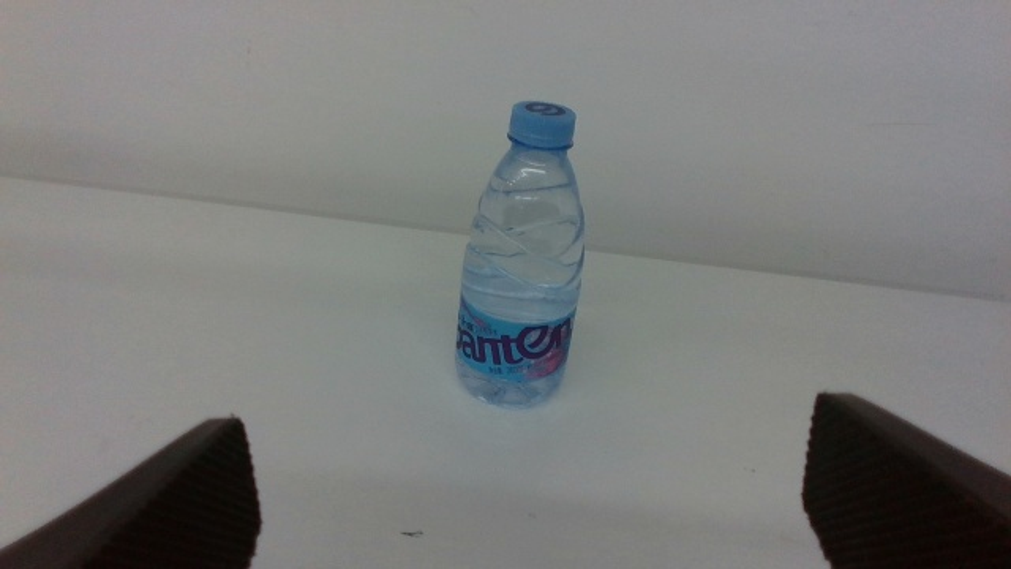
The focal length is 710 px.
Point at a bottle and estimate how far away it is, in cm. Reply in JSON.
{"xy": [522, 278], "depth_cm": 34.9}
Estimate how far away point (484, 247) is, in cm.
35.4
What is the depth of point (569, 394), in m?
0.432
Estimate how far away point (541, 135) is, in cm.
32.1
